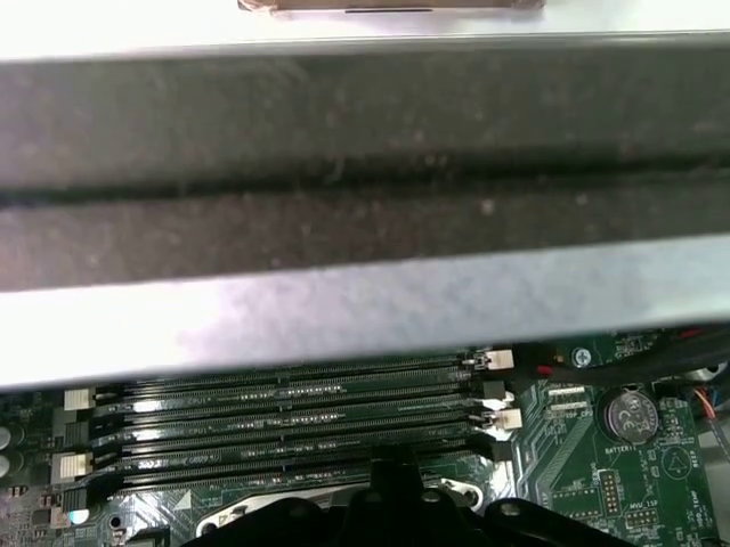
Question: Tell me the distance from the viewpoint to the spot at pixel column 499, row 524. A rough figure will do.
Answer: Close to 9 centimeters.

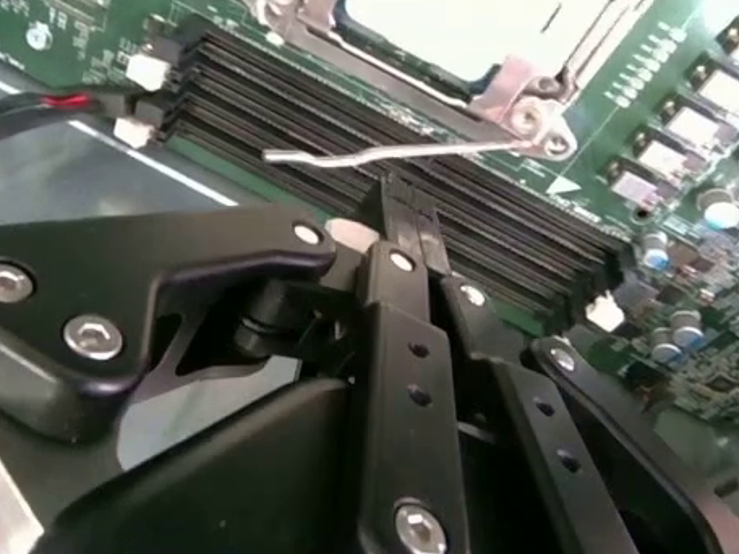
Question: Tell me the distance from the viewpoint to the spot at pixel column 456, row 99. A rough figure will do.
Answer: Close to 16 centimeters.

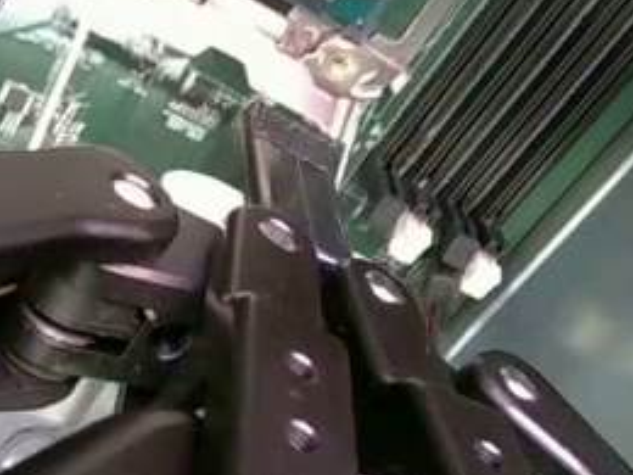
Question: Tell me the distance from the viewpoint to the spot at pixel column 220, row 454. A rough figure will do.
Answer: Close to 8 centimeters.

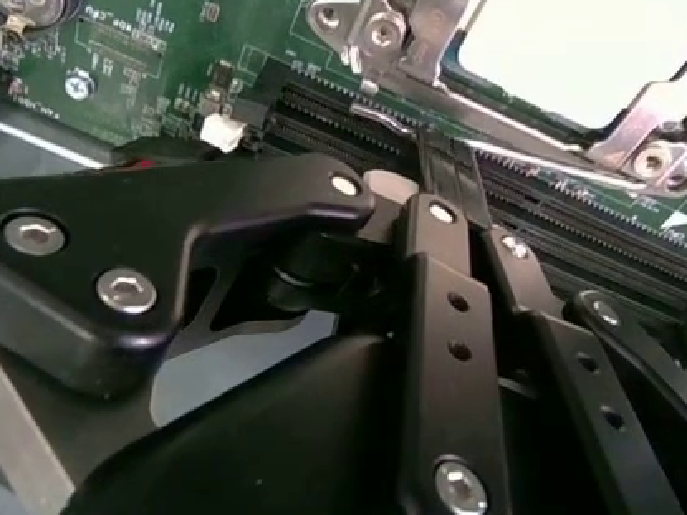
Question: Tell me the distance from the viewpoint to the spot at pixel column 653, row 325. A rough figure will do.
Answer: Close to 19 centimeters.

